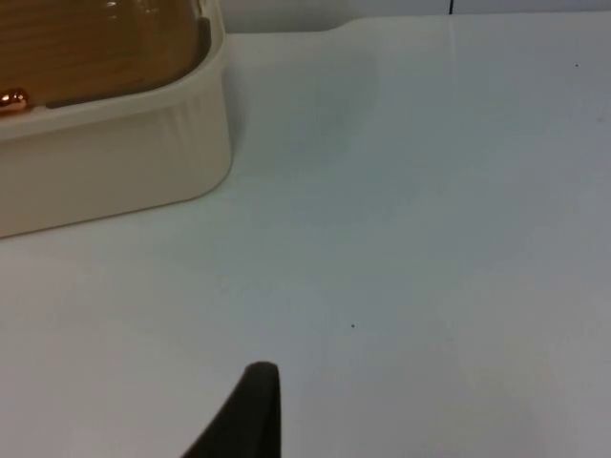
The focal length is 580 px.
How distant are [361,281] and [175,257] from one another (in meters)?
0.165

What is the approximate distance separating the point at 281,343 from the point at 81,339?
160 mm

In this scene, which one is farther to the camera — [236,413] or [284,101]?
[284,101]

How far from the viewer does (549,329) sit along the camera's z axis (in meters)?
0.440

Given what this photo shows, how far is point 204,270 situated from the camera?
501 mm

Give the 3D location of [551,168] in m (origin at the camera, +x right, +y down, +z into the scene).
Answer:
(0.230, -0.072, 0.548)

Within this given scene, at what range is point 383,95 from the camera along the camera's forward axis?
0.638 metres

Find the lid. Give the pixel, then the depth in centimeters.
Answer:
[95, 47], 43.3 centimeters

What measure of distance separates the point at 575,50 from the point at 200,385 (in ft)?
1.819

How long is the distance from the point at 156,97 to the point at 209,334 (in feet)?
0.609

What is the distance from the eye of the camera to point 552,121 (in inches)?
23.22

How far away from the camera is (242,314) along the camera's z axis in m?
0.469

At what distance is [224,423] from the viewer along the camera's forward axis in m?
0.089

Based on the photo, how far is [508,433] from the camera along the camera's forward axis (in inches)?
15.45

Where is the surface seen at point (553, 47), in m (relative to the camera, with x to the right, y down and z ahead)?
(0.284, -0.227, 0.672)

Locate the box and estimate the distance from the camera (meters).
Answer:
(115, 163), 0.489 meters

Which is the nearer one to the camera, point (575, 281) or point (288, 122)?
point (575, 281)

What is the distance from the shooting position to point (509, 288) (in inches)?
18.36

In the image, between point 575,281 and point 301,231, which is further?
point 301,231
